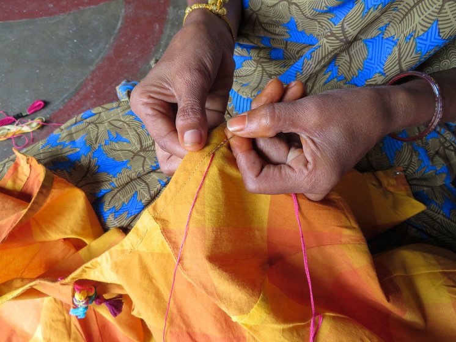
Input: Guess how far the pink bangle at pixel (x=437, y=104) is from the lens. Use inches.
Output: Close to 14.2 inches.
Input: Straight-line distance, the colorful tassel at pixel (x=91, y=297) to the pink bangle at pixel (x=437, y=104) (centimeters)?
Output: They're about 35.2 centimeters apart.
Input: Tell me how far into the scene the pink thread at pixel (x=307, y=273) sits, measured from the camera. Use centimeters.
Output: It's 32.6 centimeters away.
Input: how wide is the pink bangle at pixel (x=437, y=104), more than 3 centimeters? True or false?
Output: true
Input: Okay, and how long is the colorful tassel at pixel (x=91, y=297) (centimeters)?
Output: Best guess, 4.6 centimeters.
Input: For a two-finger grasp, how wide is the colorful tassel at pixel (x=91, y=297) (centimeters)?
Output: Approximately 3.0 centimeters.
